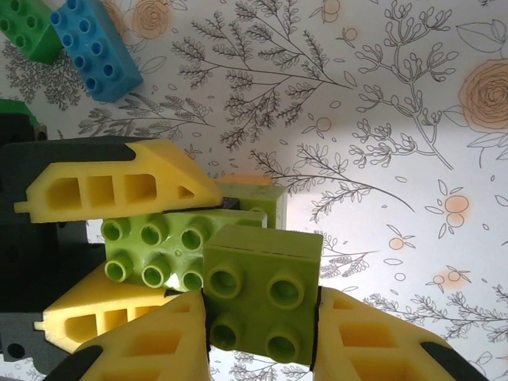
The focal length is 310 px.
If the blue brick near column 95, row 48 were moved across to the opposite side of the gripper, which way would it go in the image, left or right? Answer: right
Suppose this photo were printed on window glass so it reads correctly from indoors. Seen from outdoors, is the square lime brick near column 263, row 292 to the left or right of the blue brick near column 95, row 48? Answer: left
